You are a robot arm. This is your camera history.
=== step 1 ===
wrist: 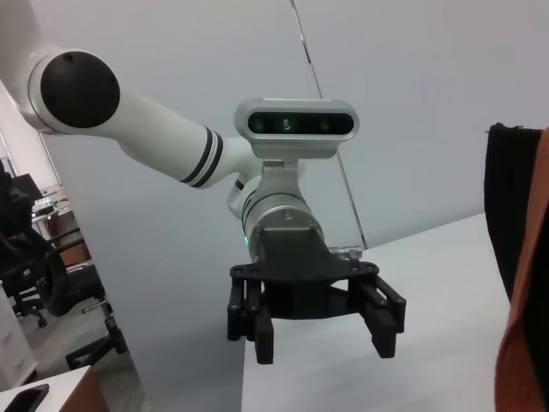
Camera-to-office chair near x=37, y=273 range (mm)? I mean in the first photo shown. ~2881 mm
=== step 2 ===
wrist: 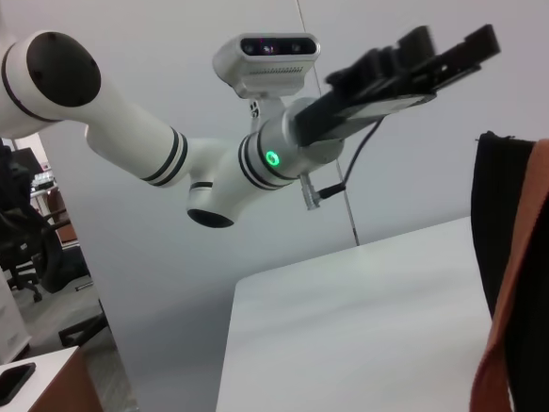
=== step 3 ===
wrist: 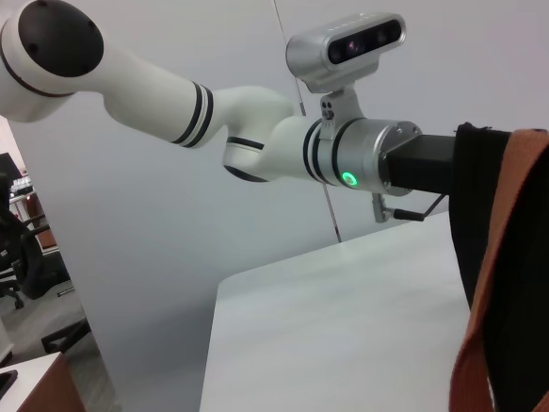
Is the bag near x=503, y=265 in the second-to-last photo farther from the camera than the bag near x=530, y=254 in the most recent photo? Yes
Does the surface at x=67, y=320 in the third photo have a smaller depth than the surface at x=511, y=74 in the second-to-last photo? No
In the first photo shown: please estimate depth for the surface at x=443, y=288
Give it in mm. ~633 mm
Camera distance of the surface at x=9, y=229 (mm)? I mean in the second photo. ~2871 mm
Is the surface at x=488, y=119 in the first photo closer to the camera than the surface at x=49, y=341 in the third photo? Yes
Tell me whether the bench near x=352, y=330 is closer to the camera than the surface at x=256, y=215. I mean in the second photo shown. Yes
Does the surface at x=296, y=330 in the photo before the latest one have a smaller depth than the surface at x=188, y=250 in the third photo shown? Yes
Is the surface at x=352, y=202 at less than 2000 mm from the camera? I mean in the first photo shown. Yes
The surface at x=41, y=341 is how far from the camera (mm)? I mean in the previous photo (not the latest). ~3263 mm
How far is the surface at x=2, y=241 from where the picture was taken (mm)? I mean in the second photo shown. ~2888 mm
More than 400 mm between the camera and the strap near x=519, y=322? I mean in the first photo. No
